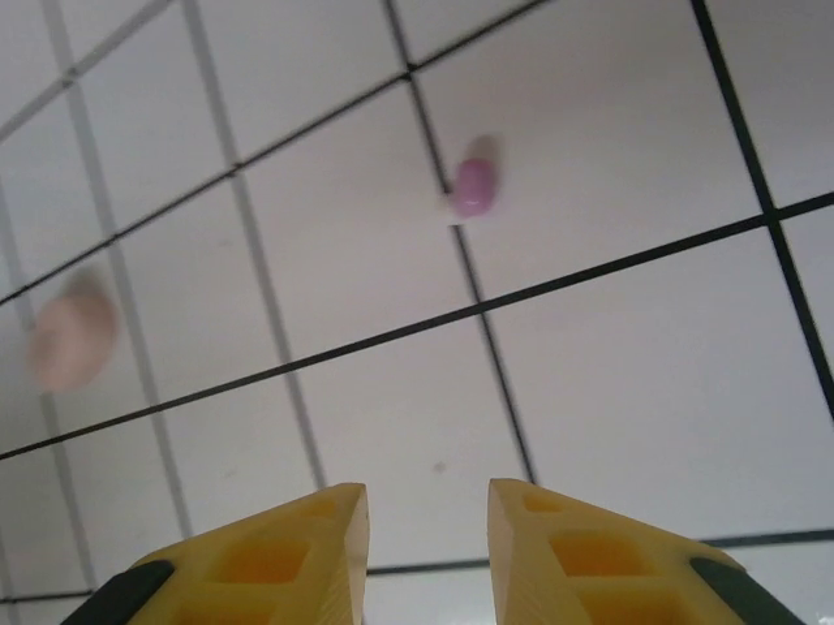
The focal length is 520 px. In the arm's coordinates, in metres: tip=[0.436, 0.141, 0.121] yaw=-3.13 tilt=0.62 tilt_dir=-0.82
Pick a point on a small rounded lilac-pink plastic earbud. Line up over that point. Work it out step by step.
Small rounded lilac-pink plastic earbud: pixel (473, 194)
Spot straight below the gripper: (553, 401)
Error right in the picture ≈ -0.025 m
Error up in the picture ≈ 0.077 m
Picture right, in the arm's axes = (cos(yaw), sin(yaw)) = (cos(-3.13), sin(-3.13)) = (-1.000, -0.012)
Picture up, in the arm's axes = (-sin(yaw), cos(yaw)) = (0.012, -1.000)
Move = error right · picture right + error up · picture up = -0.025 · (-1.000, -0.012) + 0.077 · (0.012, -1.000) = (0.026, -0.077) m
Goal = tip + move = (0.436, 0.141) + (0.026, -0.077) = (0.462, 0.064) m
Distance to move = √(0.026² + (-0.077)²) = 0.081 m
Lined up before the move (within 0.02 m)? 0.081 ≥ 0.02, so no
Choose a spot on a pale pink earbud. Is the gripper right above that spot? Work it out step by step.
Pale pink earbud: pixel (73, 337)
Spot straight below the gripper: (553, 401)
Error right in the picture ≈ -0.248 m
Error up in the picture ≈ 0.025 m
Picture right, in the arm's axes = (cos(yaw), sin(yaw)) = (cos(-3.13), sin(-3.13)) = (-1.000, -0.012)
Picture up, in the arm's axes = (-sin(yaw), cos(yaw)) = (0.012, -1.000)
Move = error right · picture right + error up · picture up = -0.248 · (-1.000, -0.012) + 0.025 · (0.012, -1.000) = (0.248, -0.022) m
Goal = tip + move = (0.436, 0.141) + (0.248, -0.022) = (0.684, 0.119) m
Distance to move = √(0.248² + (-0.022)²) = 0.249 m
Lined up (within 0.02 m)? 0.249 ≥ 0.02, so no
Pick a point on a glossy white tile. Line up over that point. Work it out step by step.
Glossy white tile: pixel (594, 97)
Spot straight below the gripper: (553, 401)
Error right in the picture ≈ 0.017 m
Error up in the picture ≈ 0.108 m
Picture right, in the arm's axes = (cos(yaw), sin(yaw)) = (cos(-3.13), sin(-3.13)) = (-1.000, -0.012)
Picture up, in the arm's axes = (-sin(yaw), cos(yaw)) = (0.012, -1.000)
Move = error right · picture right + error up · picture up = 0.017 · (-1.000, -0.012) + 0.108 · (0.012, -1.000) = (-0.016, -0.108) m
Goal = tip + move = (0.436, 0.141) + (-0.016, -0.108) = (0.420, 0.033) m
Distance to move = √((-0.016)² + (-0.108)²) = 0.109 m
Lined up before the move (within 0.02 m)? 0.109 ≥ 0.02, so no
